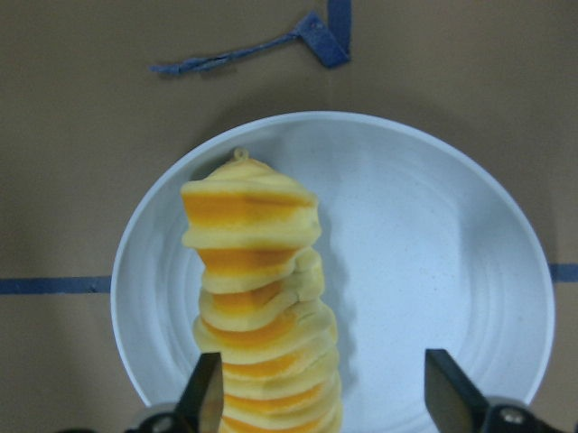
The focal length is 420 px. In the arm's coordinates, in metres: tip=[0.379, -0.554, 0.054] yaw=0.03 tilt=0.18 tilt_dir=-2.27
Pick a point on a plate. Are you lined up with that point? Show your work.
Plate: pixel (434, 262)
Where the gripper would land: (325, 334)
Offset right in the picture ≈ 0.051 m
Offset up in the picture ≈ 0.025 m
Picture right, in the arm's axes = (cos(yaw), sin(yaw)) = (cos(0.03), sin(0.03)) = (1.000, 0.030)
Picture up, in the arm's axes = (-sin(yaw), cos(yaw)) = (-0.030, 1.000)
Move = offset right * picture right + offset up * picture up = 0.051 * (1.000, 0.030) + 0.025 * (-0.030, 1.000) = (0.050, 0.027) m
Target = tip + move = (0.379, -0.554) + (0.050, 0.027) = (0.429, -0.527) m
Distance to move = sqrt(0.050^2 + 0.027^2) = 0.057 m
Lined up (within 0.02 m)? 0.057 >= 0.02, so no
